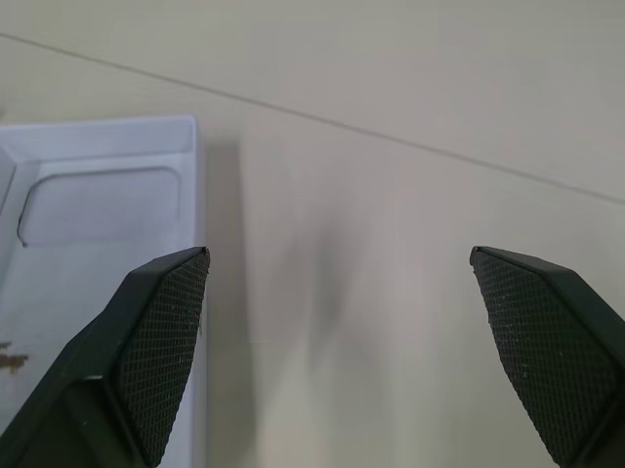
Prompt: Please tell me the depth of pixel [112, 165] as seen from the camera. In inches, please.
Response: Close to 8.3 in.

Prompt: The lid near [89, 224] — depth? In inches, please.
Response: About 7.7 in from the camera.

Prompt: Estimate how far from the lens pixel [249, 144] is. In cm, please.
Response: Roughly 23.0 cm from the viewpoint.

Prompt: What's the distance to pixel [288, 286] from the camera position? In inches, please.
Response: Looks like 7.1 in.

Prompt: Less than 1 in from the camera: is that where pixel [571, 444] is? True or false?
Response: false

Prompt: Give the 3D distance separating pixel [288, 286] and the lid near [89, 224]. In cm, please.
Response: Just about 10.7 cm.

